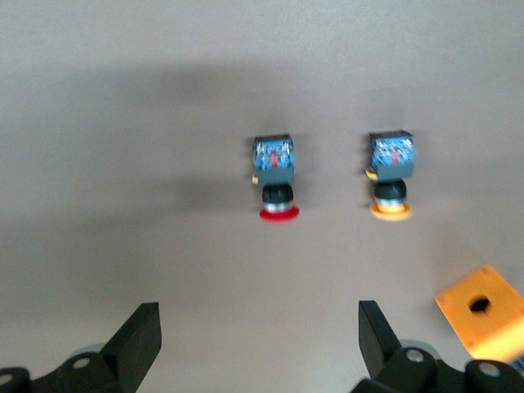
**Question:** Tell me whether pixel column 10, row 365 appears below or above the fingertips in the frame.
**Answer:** Below.

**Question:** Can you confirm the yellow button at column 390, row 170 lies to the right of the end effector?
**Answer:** yes

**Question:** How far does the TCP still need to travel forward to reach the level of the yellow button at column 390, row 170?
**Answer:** 137 mm forward.

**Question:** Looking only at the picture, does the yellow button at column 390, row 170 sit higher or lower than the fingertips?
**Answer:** Higher.

